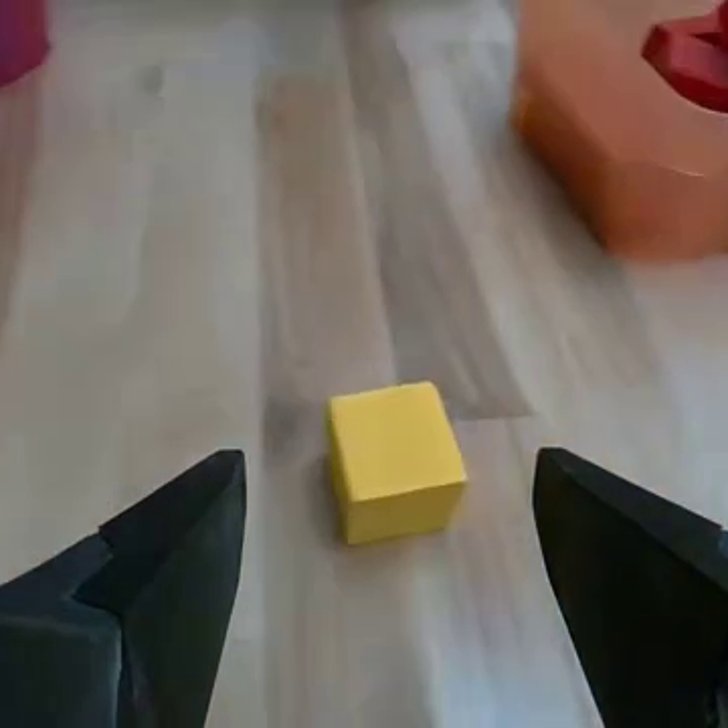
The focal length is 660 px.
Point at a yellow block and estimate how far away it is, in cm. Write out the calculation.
Position in the image: (393, 462)
Edge pixels: (383, 388), (409, 532)
Apparent size = √((409 - 383)² + (532 - 388)²) = 146 px
Real size ≈ 3.8 cm
Depth = focal length · real size / apparent size = 660 · 3.8 / 146 = 17.2 cm
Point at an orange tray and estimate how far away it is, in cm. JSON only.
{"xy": [694, 183], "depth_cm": 20.4}
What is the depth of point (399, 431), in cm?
16.6
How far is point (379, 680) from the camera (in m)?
0.160
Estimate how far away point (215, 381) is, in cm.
21.0
